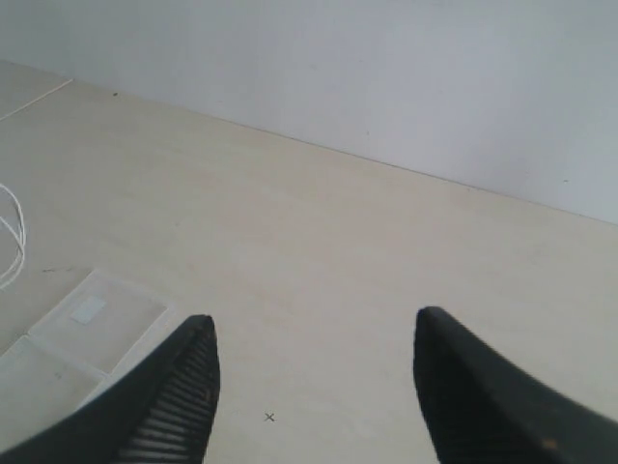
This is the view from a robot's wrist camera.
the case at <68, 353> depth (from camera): 475 millimetres
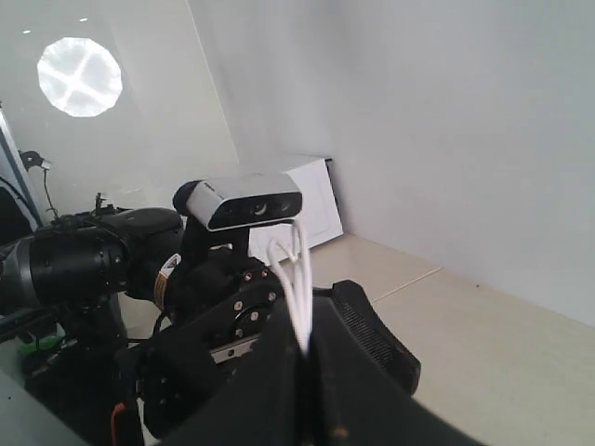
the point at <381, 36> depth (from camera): 938 millimetres
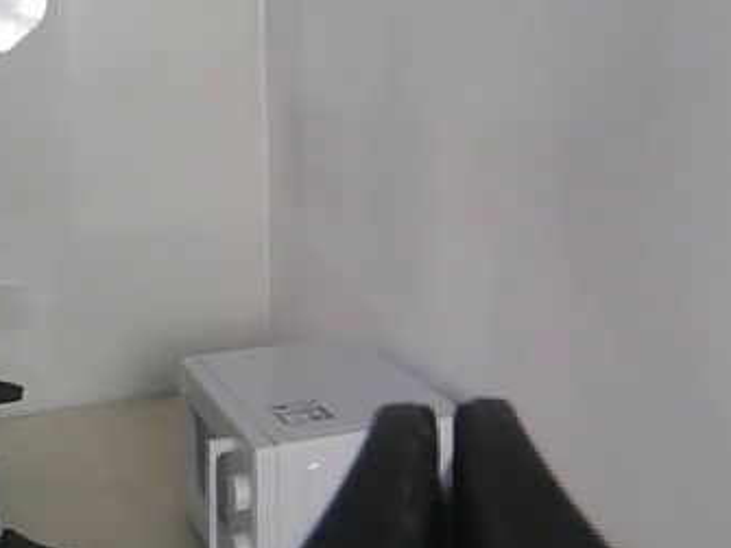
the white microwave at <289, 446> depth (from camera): 1325 millimetres
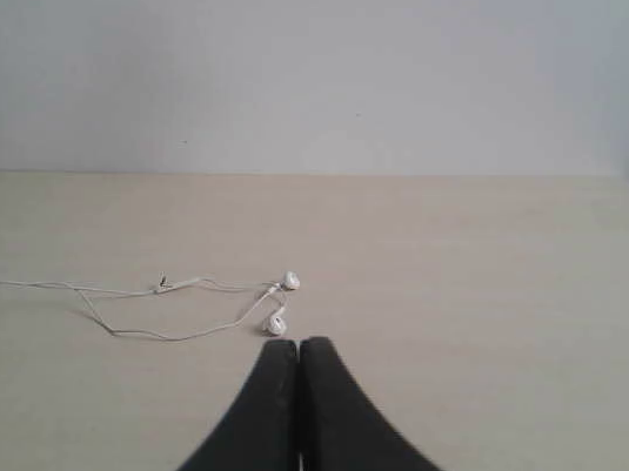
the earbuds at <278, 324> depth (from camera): 457 millimetres
